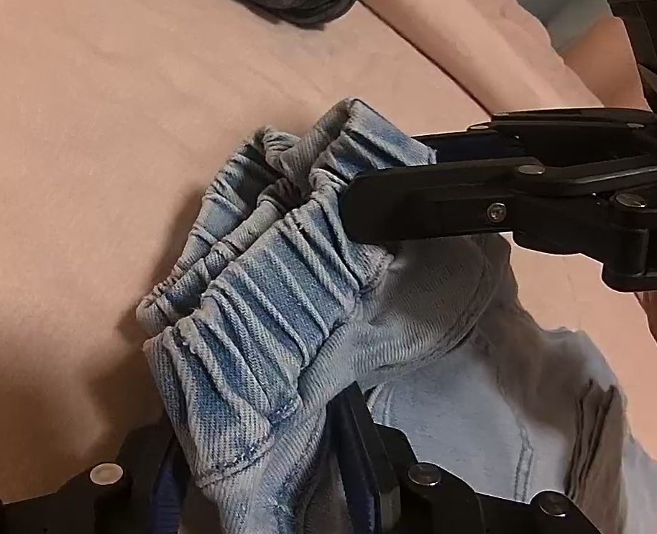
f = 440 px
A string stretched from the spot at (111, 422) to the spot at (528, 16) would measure 116 cm.
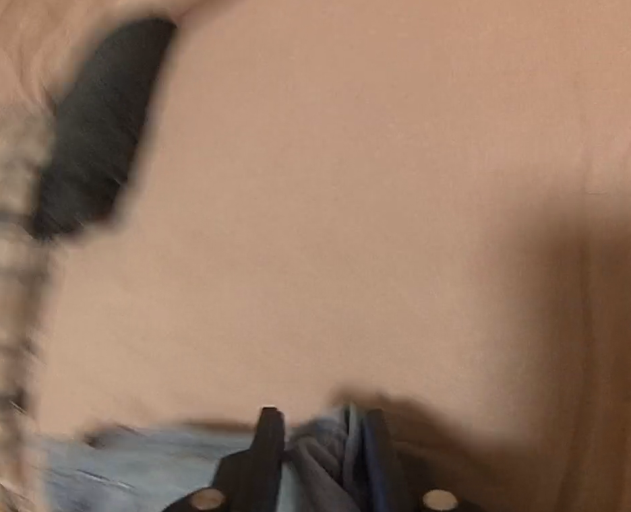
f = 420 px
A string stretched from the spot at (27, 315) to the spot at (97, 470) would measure 35 cm.
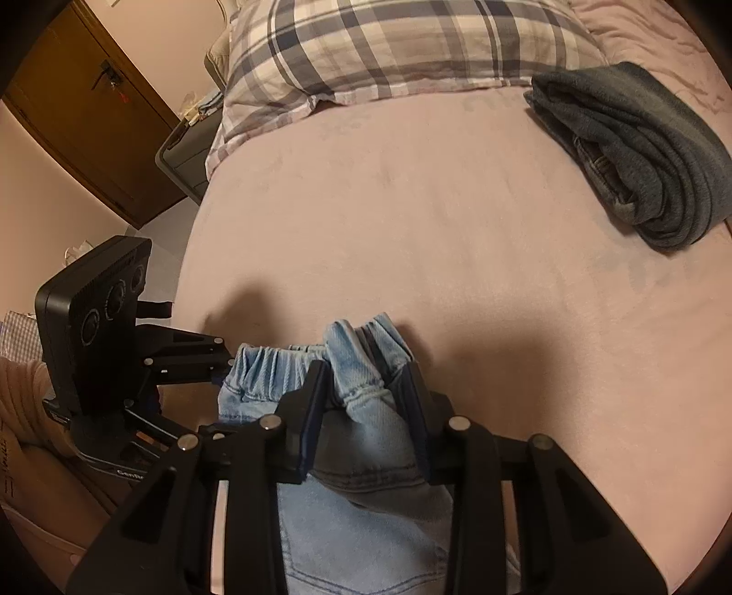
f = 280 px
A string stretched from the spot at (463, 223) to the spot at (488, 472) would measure 16 cm.
